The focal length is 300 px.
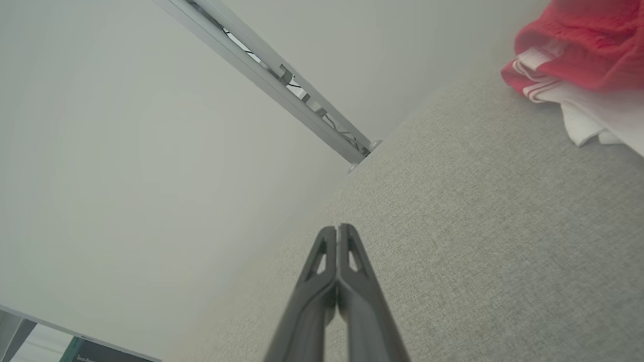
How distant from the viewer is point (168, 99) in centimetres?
60.4

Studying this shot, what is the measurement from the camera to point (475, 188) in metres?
0.211

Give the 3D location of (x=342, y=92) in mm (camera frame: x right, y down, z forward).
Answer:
(42, -185, 621)

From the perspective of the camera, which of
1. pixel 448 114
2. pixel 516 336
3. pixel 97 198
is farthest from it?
pixel 97 198

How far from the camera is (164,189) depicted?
2.271 ft

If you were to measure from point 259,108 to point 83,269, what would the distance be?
62.9 cm

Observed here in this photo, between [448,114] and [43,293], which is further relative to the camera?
[43,293]

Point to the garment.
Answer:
(619, 38)

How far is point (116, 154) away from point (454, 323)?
0.718 meters

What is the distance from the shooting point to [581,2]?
0.159 m

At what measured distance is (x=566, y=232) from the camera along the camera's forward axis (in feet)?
0.484

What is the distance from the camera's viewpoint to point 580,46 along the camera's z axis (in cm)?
16.0

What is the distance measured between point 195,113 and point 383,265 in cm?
53.5

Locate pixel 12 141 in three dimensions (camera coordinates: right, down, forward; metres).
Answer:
(-0.624, -0.080, 0.594)

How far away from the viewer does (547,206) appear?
0.163 metres

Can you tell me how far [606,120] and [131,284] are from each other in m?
0.984

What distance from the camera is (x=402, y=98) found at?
0.629 m

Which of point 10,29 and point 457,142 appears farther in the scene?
point 10,29
